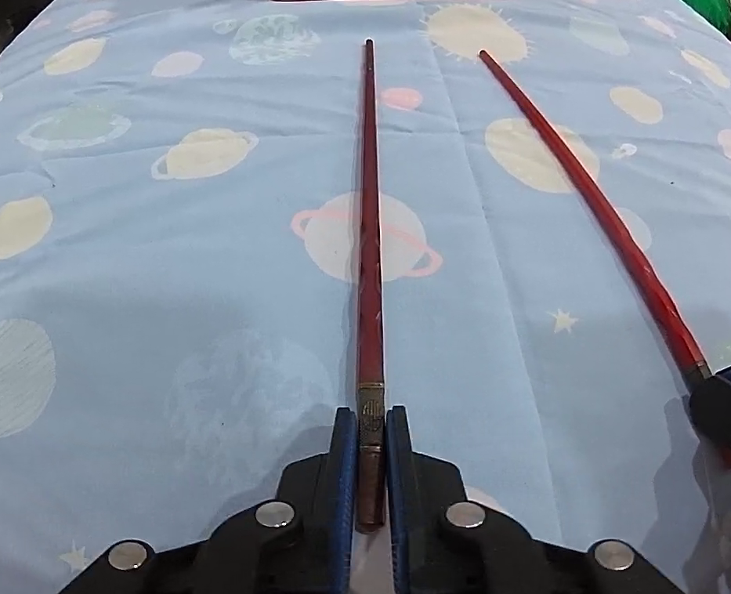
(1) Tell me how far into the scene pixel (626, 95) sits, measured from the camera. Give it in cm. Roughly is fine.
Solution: Approximately 23 cm.
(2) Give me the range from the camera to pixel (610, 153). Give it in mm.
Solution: Approximately 202 mm.
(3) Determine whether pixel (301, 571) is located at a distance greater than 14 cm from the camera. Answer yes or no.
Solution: No.
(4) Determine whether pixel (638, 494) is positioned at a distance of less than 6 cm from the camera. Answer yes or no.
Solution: No.
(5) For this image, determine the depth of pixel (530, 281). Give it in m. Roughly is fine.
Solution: Approximately 0.16 m.
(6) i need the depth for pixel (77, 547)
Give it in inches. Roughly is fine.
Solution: Approximately 4 in.
